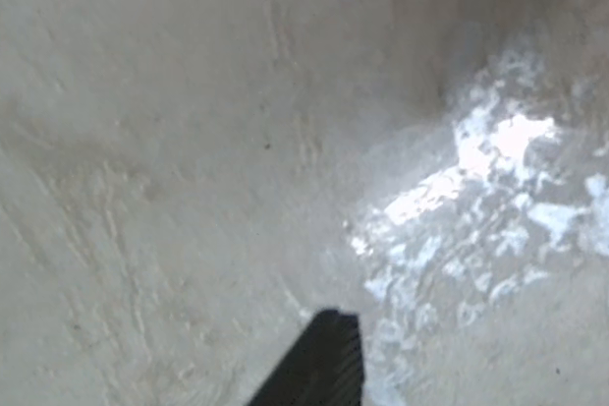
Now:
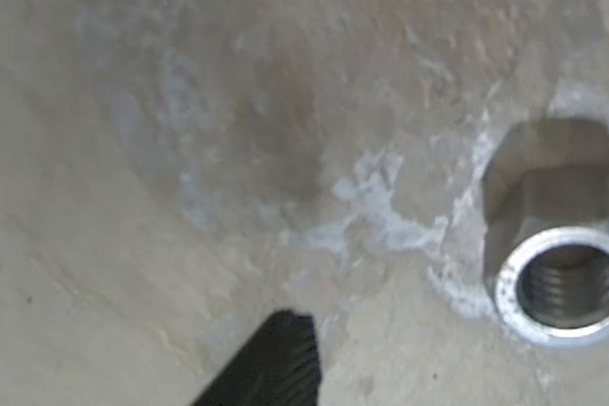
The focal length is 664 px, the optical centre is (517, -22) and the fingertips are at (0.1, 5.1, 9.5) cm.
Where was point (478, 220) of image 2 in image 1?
out of view
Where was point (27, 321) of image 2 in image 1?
[251, 162]
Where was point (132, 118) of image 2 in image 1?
[468, 46]
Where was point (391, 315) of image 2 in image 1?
[558, 304]
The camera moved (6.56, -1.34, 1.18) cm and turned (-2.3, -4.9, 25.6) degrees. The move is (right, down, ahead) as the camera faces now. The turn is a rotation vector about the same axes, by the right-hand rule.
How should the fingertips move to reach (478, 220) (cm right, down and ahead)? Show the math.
Same point in image 1: out of view, so can't triangulate
Depth by eye ≈ 11.2 cm
Right of the camera ≈ -0.7 cm
Down from the camera ≈ 3.8 cm
Offset = (right, down, depth) - fingertips = (-0.7, 3.8, 11.2) - (0.1, 5.1, 9.5) = (-0.8, -1.3, 1.7) cm
If I closed now, would that point be between the fingertips? no
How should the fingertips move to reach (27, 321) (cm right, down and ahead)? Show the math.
Same point in image 1: (251, 162)
Lens distortion: small
Corrected for the turn = (251, 162) rotated by (2.3, 4.9, -25.6) degrees = (411, 211)
Disparity in x = 411 - 27 = 384 px
Pixels from centre = 411 - 517 = -106 px
Depth = (focal length * move right - pixels from centre * move ahead) / disparity = (664 * 6.56 - (-106) * 1.18) / 384 = (4355.84 - (-125.08)) / 384 = 4480.92 / 384 = 11.7 cm
Right of the camera ≈ -8.7 cm
Down from the camera ≈ 5.7 cm
Offset = (right, down, depth) - fingertips = (-8.7, 5.7, 11.7) - (0.1, 5.1, 9.5) = (-8.8, 0.6, 2.2) cm
If I closed now, would that point be between the fingertips? no
